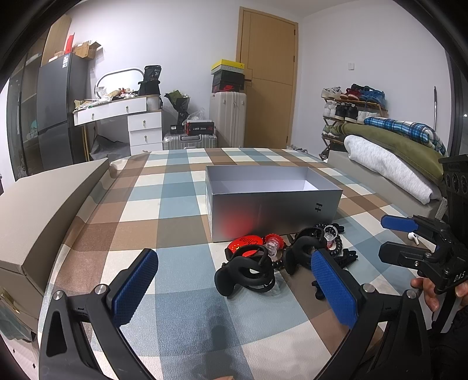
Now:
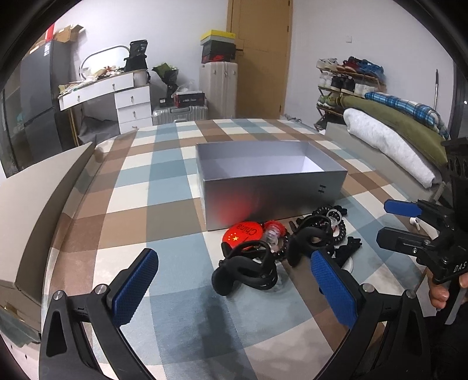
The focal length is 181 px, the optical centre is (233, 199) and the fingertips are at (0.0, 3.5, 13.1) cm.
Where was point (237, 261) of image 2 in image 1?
[238, 261]
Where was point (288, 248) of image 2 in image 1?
[286, 256]
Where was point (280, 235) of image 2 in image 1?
[279, 247]
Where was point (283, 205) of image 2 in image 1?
[283, 222]
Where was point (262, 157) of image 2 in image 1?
[265, 180]
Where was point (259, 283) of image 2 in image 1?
[258, 283]
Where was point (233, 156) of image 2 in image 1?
[239, 179]
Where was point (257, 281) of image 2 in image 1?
[256, 281]
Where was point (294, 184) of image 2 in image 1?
[293, 201]
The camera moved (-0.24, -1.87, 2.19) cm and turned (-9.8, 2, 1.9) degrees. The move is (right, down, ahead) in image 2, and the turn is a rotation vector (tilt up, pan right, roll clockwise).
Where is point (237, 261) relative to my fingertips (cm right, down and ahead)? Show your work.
Match in image 1: (238, 261)
Lens distortion: small
With the camera's turn undone = (238, 261) rotated by (9.8, -2, -1.9) degrees = (233, 228)
Shift in y = 228 - 261 = -33 px
Pixels from centre = 228 - 199 = 29 px
Depth = (focal length · move down - pixels from centre · move ahead) / shift = (181 · (-1.87) - 29 · 2.19) / (-33) = (-338.47 - 63.51) / (-33) = -401.98 / (-33) = 12.2 cm
Right of the camera ≈ 0.3 cm
Down from the camera ≈ 4.4 cm
Offset = (right, down, depth) - fingertips = (0.3, 4.4, 12.2) - (0.0, 3.5, 13.1) = (0.3, 0.9, -0.9) cm
Between the fingers? yes
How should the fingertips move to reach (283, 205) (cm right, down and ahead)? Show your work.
Match in image 1: (283, 222)
Lens distortion: small
With the camera's turn undone = (283, 222) rotated by (9.8, -2, -1.9) degrees = (276, 189)
Shift in y = 189 - 205 = -16 px
Pixels from centre = 189 - 199 = -10 px
Depth = (focal length · move down - pixels from centre · move ahead) / shift = (181 · (-1.87) - (-10) · 2.19) / (-16) = (-338.47 - (-21.9)) / (-16) = -316.57 / (-16) = 19.8 cm
Right of the camera = (x - centre x) · depth / focal length = (283 - 233) · 19.8 / 181 = 5.5 cm
Down from the camera = (y - centre y) · depth / focal length = (205 - 199) · 19.8 / 181 = 0.7 cm
Offset = (right, down, depth) - fingertips = (5.5, 0.7, 19.8) - (0.0, 3.5, 13.1) = (5.5, -2.8, 6.7) cm
Between the fingers? no
